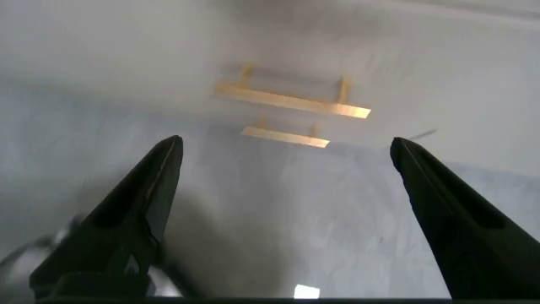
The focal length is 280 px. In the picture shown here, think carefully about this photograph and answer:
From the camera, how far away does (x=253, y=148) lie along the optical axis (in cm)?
67.2

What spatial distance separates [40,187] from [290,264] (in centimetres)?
65.5

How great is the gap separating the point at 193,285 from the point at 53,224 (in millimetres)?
379

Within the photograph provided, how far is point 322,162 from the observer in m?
0.662

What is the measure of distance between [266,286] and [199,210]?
23.8 cm

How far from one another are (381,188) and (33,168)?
0.871m

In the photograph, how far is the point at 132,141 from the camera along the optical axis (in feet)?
2.270

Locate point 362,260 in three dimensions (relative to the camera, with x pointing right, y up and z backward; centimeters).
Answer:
(21.8, -25.5, -64.6)

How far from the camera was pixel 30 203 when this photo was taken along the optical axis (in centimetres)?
68.9

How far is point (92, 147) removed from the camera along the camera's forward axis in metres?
0.699

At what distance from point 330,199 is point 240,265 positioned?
0.262 metres

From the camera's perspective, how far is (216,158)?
0.673m

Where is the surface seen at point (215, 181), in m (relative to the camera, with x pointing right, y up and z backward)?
(-0.129, -0.073, -0.665)

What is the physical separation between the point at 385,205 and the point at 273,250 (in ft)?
0.919

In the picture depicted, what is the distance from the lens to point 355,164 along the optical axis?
65.8cm

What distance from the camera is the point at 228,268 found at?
0.652 metres

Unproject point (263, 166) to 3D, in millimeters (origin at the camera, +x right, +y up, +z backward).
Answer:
(-13, -36, -666)

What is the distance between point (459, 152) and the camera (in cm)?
40.2
